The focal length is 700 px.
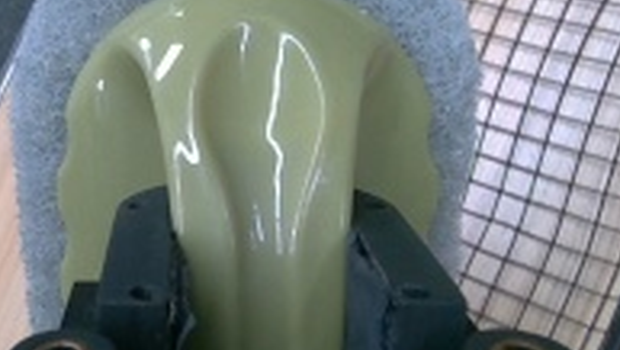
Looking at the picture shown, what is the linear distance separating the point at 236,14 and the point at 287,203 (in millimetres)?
26

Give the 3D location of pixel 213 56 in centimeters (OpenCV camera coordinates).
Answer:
(-1.2, -1.5, 8.9)

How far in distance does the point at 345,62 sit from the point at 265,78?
11 mm

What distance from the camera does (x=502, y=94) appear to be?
32.5 centimetres

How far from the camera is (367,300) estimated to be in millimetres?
85

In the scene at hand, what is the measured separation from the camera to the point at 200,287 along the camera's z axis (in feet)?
0.286

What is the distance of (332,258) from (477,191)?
23.7 cm

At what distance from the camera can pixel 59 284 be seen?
0.422ft

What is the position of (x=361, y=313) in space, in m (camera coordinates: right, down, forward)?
(0.006, 0.017, 0.086)

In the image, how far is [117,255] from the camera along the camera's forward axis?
0.082m

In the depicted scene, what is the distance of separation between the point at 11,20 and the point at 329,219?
4.474 ft

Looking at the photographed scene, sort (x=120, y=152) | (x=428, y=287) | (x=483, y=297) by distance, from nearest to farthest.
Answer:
1. (x=428, y=287)
2. (x=120, y=152)
3. (x=483, y=297)

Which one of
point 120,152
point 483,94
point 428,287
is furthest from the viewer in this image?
point 483,94

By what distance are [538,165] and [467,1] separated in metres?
0.083

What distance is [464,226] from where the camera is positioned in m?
0.314

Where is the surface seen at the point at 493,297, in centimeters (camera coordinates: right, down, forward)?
(7.4, 5.1, 30.4)

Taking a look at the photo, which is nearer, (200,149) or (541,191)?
(200,149)

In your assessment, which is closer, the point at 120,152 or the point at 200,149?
the point at 200,149

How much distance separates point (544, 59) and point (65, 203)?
0.836 feet

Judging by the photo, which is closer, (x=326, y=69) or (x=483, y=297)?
(x=326, y=69)

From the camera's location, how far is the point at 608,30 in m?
0.319

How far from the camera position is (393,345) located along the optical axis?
0.259ft

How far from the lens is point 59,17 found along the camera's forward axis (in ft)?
0.362
